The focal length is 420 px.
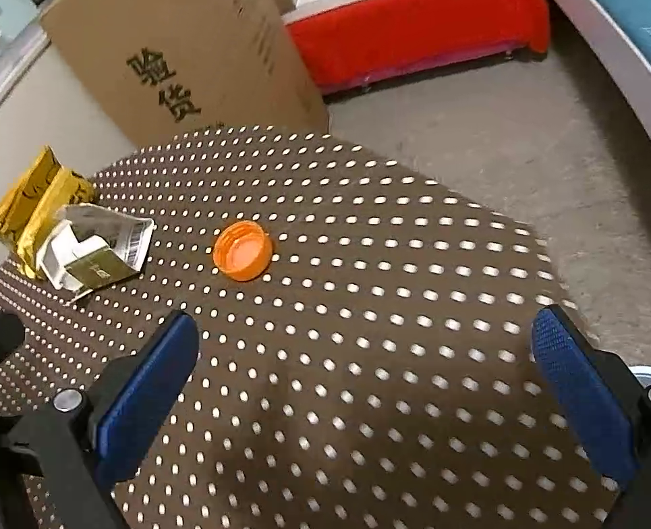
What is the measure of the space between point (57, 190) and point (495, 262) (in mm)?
308

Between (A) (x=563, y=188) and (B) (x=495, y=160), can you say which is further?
(B) (x=495, y=160)

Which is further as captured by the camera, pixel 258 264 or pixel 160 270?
pixel 160 270

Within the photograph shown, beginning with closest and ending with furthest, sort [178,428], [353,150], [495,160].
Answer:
[178,428]
[353,150]
[495,160]

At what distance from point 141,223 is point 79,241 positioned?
5.0 cm

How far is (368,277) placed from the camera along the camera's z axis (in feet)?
0.601

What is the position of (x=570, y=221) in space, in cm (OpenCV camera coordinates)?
(56.9, -8.3, 85.0)

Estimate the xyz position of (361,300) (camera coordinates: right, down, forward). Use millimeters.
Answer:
(15, 16, 179)

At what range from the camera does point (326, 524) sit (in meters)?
0.139

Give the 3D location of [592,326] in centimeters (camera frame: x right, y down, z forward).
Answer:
(54.2, 15.0, 72.9)

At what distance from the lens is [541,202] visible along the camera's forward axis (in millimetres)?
904

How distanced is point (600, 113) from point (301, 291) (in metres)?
1.161

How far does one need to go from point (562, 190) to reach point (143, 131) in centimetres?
110.1

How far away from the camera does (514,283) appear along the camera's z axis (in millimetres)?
155

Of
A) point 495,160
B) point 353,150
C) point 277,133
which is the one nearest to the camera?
point 353,150

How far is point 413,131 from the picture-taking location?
116.4 cm

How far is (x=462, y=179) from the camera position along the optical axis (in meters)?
1.024

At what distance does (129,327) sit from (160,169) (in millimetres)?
128

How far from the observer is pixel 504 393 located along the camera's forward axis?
13.8 centimetres

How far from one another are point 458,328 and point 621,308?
0.797 meters

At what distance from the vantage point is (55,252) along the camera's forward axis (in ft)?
0.751

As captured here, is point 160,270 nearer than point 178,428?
No

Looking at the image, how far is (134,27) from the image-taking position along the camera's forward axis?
723 millimetres
